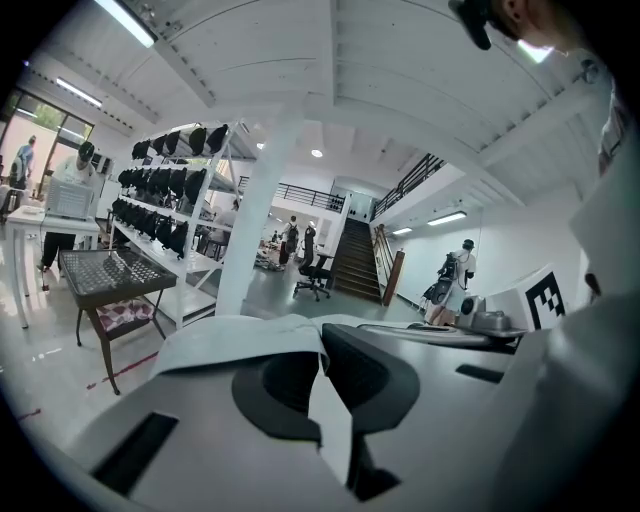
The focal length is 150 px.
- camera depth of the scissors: Not visible.
- pixel (433, 205) distance from viewpoint: 2.71 meters.
- depth of the white pillar: 1.44 meters.
